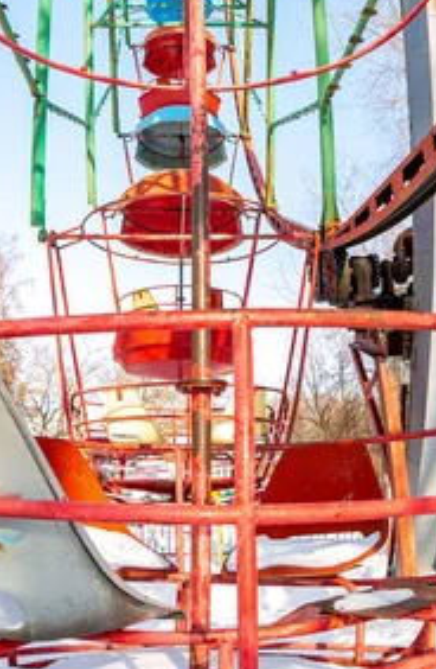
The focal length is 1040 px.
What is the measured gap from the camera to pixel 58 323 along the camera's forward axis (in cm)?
205

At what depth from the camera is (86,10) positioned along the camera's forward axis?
9.41 meters

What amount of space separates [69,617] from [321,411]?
34.2m

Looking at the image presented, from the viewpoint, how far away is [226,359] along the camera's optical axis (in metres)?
7.02

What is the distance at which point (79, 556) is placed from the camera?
89.5 inches

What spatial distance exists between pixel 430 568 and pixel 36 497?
593cm

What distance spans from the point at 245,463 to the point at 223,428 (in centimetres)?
674

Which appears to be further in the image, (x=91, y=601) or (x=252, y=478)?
(x=91, y=601)

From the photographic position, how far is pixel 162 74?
30.6 feet

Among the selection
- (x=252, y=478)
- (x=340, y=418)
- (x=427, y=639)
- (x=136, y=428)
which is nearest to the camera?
(x=252, y=478)

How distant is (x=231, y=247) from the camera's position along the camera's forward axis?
26.0 ft

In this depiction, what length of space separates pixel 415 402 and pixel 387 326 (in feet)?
19.9

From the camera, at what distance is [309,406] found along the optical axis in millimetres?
44033

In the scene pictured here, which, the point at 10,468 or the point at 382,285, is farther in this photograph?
the point at 382,285

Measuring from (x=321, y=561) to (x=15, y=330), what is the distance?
7540mm

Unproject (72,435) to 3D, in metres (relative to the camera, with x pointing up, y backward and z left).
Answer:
(-0.63, -6.69, 0.93)

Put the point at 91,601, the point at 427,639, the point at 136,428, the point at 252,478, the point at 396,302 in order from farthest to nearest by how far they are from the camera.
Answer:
1. the point at 136,428
2. the point at 396,302
3. the point at 427,639
4. the point at 91,601
5. the point at 252,478

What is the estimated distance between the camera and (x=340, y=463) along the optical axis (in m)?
4.55

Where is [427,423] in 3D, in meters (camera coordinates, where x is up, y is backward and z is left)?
(-0.63, -7.77, -1.52)

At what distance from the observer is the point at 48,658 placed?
3.99m

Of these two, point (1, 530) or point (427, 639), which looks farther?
point (427, 639)

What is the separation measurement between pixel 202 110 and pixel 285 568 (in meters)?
2.06

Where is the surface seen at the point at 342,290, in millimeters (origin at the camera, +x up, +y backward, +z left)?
(296, -6949, -821)
